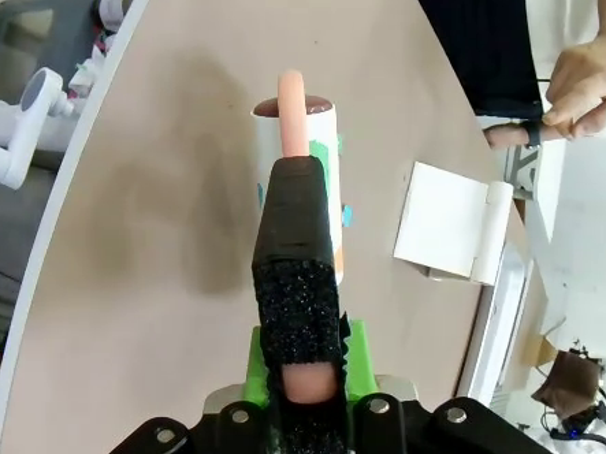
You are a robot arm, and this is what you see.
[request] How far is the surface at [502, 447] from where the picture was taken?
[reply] approx. 9.0 centimeters
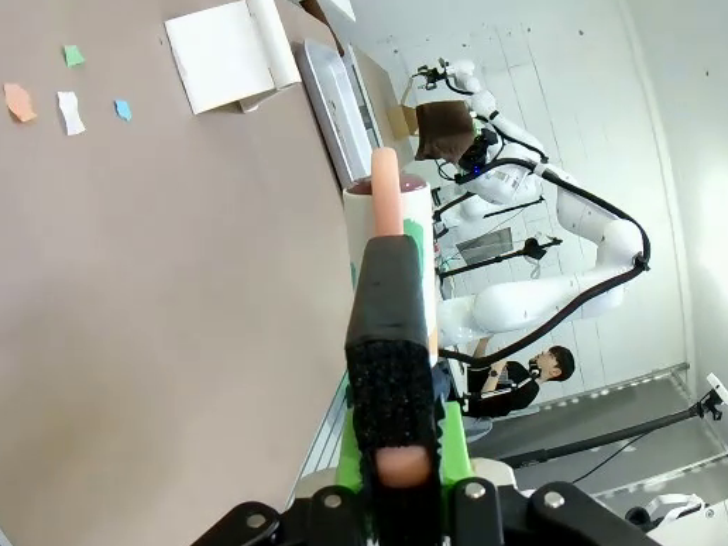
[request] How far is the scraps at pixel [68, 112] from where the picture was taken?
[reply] approx. 28.8 centimeters
